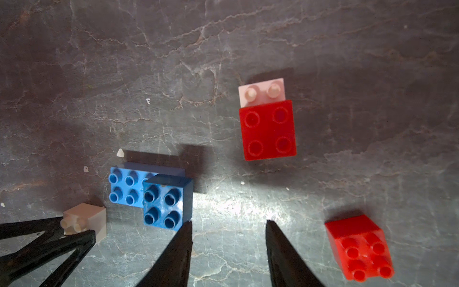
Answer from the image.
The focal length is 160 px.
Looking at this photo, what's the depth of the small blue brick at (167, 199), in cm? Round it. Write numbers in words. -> Eleven centimetres
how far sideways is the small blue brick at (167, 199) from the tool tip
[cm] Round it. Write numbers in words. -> Left four centimetres
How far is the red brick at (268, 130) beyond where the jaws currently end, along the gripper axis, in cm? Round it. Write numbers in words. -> Three centimetres
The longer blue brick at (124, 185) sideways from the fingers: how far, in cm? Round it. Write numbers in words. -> Left nine centimetres
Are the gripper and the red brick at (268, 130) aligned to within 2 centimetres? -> Nope
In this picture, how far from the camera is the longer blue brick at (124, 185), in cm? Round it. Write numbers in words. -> Fourteen centimetres
